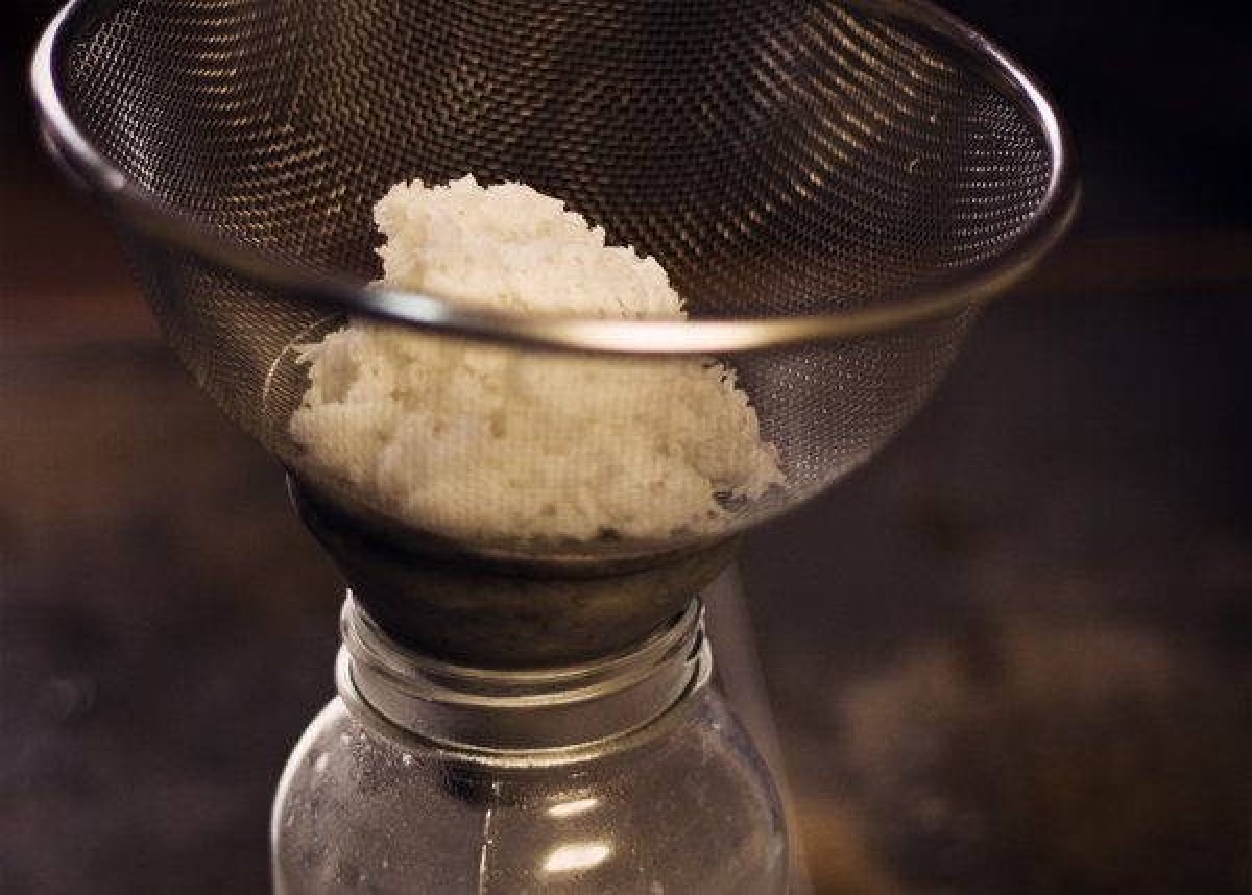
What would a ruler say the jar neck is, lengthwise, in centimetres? 7.0 cm
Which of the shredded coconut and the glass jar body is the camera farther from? the glass jar body
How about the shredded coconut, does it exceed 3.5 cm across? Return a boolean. true
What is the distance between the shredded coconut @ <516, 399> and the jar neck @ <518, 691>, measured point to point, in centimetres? 7.2 cm
